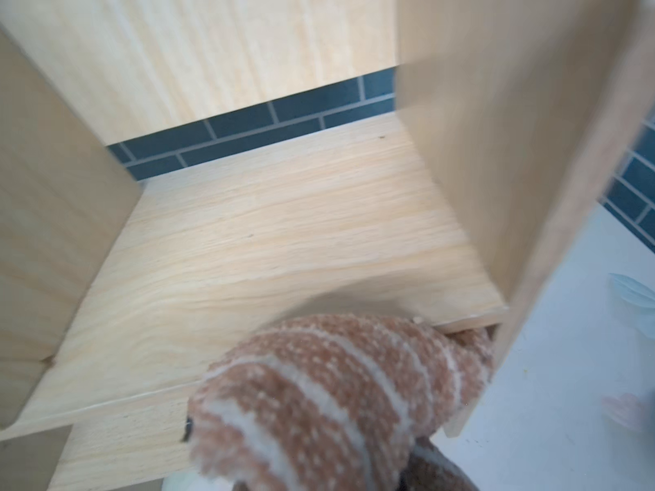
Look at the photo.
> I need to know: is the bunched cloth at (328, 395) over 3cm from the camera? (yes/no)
yes
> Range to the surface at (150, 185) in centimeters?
22.0
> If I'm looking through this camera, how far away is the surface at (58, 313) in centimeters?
13.5
